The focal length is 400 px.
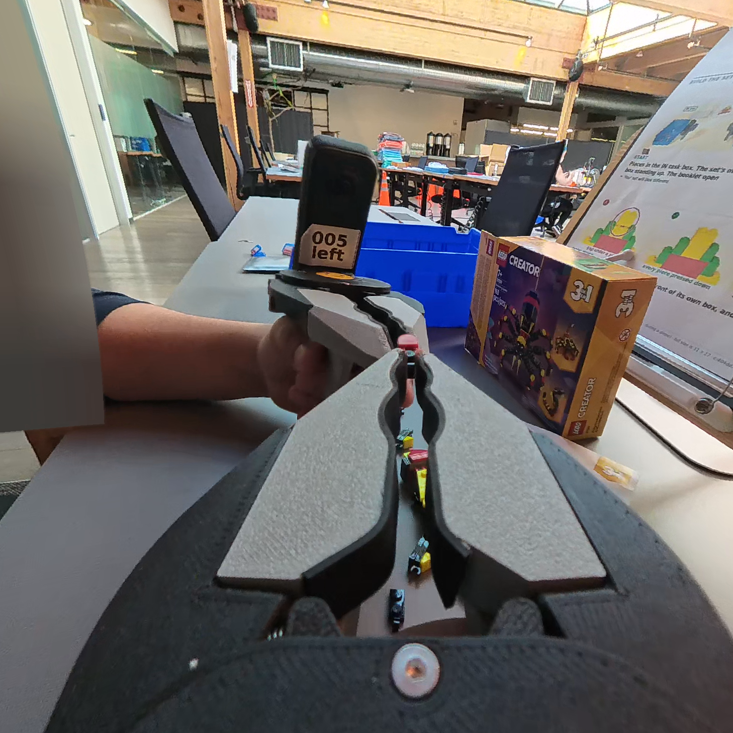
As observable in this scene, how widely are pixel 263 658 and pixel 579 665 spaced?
0.039m

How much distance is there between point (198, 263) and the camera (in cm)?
78.7

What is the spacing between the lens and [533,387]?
354 mm

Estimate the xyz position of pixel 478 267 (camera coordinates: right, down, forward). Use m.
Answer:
(0.128, -0.107, 0.443)

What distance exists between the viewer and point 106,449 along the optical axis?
0.314m

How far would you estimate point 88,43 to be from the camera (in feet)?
14.715

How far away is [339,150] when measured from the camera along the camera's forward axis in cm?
25.7

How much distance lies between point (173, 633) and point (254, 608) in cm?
1.1

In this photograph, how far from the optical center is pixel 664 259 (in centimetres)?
33.2

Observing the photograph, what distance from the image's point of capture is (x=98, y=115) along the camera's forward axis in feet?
15.376

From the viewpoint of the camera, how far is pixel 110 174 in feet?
16.284

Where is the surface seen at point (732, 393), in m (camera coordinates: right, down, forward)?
(0.251, 0.019, 0.246)

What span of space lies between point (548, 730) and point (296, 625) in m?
0.034

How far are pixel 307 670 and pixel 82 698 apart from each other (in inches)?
1.12

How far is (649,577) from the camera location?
0.057 m

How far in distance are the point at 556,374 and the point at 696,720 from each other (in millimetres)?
310

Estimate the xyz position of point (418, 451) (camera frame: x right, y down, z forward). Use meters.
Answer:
(0.039, 0.062, 0.281)

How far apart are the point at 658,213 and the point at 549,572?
0.418 m
